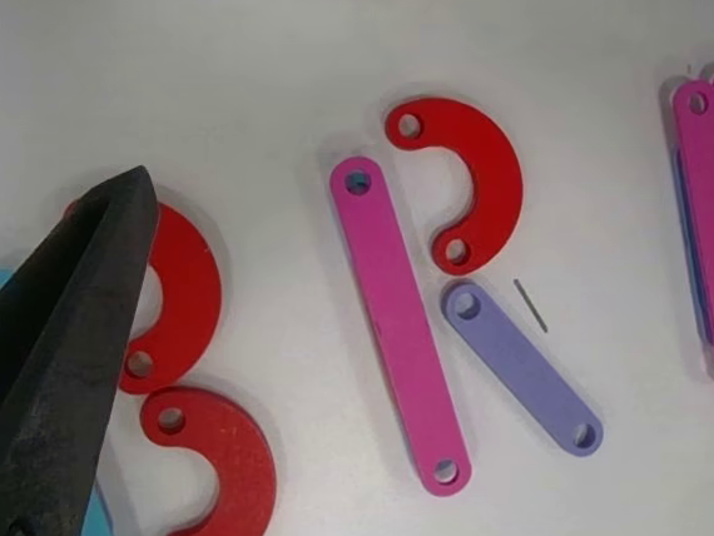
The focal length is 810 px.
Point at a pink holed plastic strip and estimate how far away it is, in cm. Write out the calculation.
Pixel: (361, 194)
Endpoints: (349, 160), (451, 492)
Size in pixels = √((451 − 349)² + (492 − 160)²) = 347 px
Actual size ≈ 13.2 cm
Distance = focal length × actual size ÷ size in pixels = 810 × 13.2 ÷ 347 = 30.8 cm
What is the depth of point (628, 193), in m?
0.331
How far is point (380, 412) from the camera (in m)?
0.307
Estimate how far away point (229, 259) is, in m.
0.293
